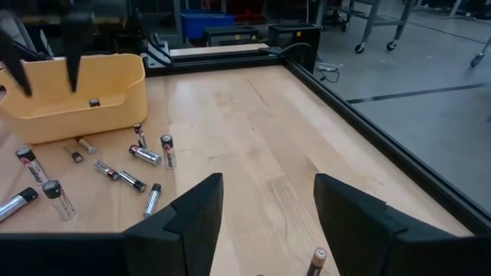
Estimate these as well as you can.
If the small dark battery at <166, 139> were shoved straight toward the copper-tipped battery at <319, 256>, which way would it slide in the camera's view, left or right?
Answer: right
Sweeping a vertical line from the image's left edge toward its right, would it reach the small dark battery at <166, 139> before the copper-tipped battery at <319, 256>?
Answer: yes
